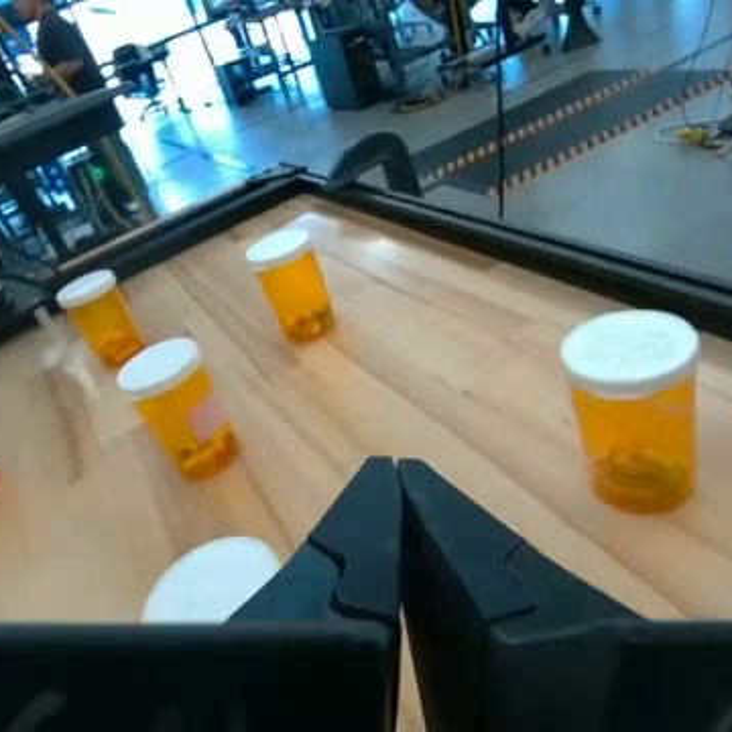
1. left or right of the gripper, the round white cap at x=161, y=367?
left
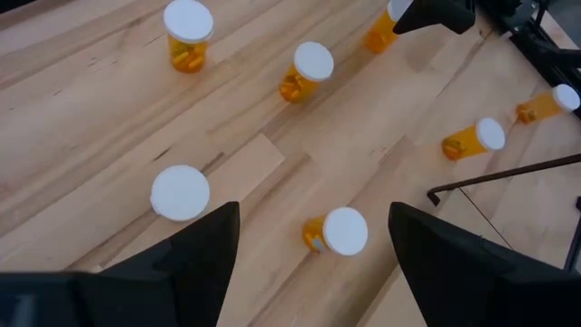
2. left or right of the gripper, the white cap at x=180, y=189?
left
